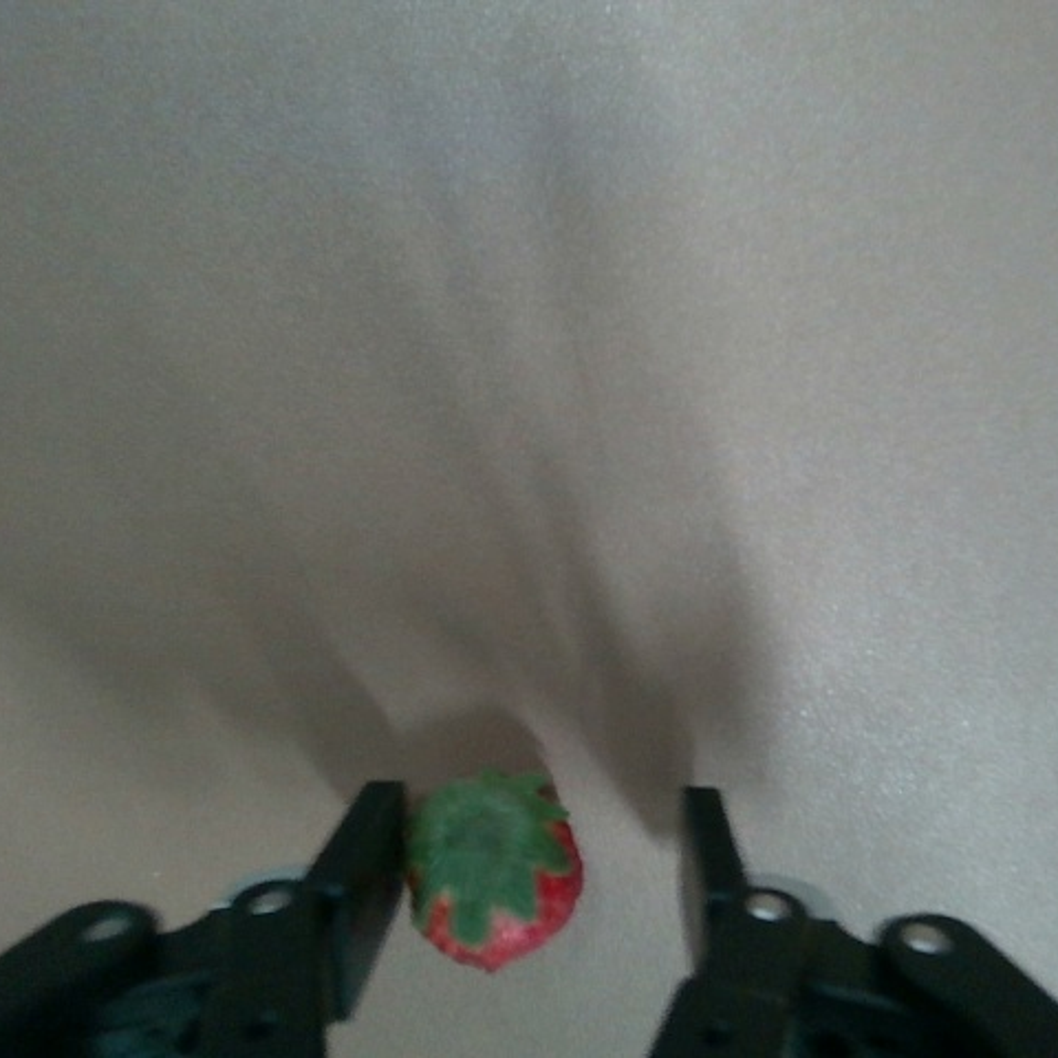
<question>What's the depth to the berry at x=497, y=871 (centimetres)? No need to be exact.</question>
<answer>14 centimetres or so.</answer>
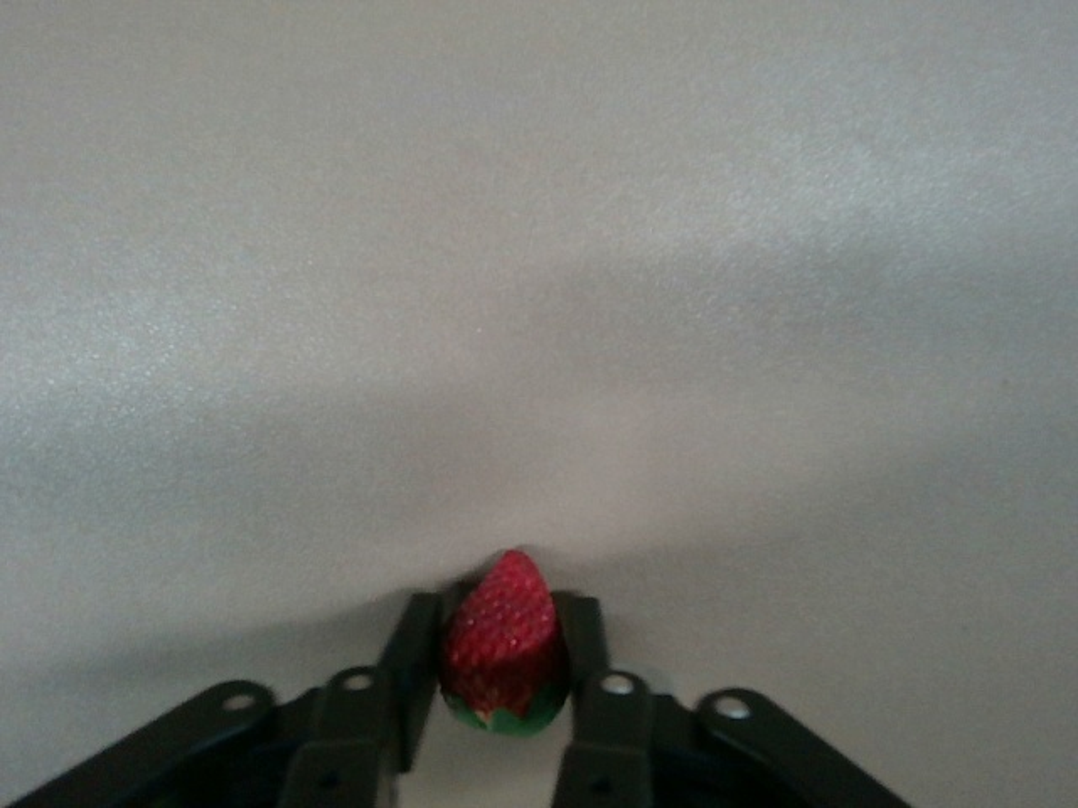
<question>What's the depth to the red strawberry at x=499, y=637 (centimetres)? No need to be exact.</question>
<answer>14 centimetres or so.</answer>
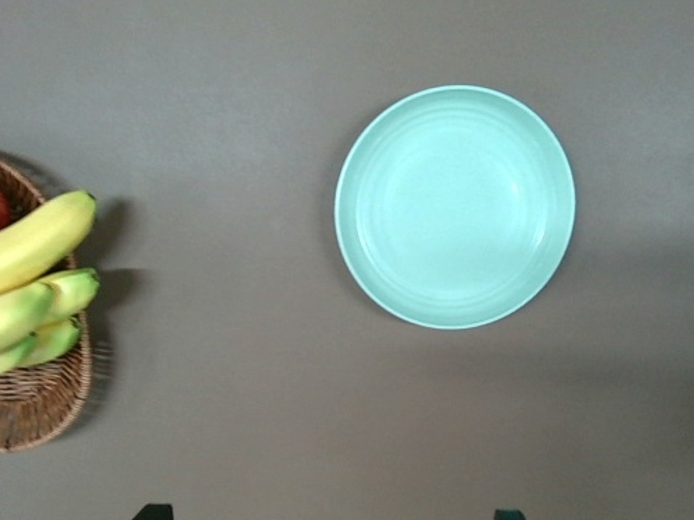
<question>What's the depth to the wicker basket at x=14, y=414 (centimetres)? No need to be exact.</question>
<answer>52 centimetres or so.</answer>
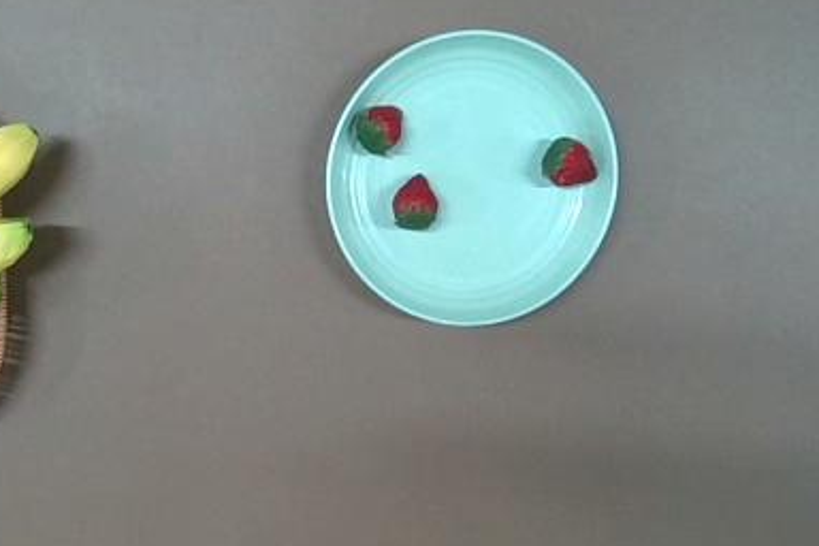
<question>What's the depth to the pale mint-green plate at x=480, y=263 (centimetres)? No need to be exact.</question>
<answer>59 centimetres or so.</answer>
